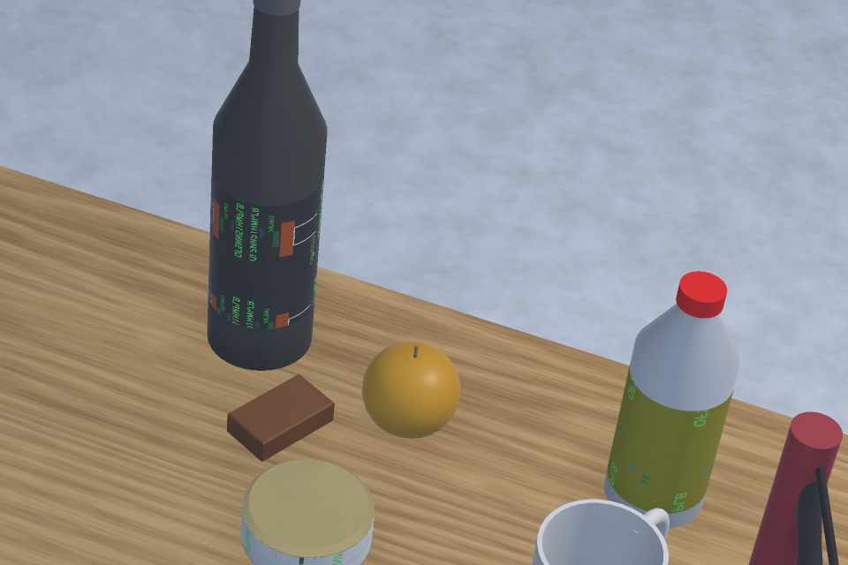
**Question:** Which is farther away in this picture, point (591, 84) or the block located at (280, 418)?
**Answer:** Point (591, 84).

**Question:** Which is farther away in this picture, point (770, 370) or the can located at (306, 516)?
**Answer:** Point (770, 370).

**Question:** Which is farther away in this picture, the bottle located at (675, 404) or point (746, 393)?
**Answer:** Point (746, 393).

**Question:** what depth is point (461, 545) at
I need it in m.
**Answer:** 1.29 m.

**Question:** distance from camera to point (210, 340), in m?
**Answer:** 1.41 m.

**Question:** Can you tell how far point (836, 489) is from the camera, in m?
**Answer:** 1.36 m.

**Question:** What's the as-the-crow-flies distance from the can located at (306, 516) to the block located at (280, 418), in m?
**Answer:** 0.11 m.

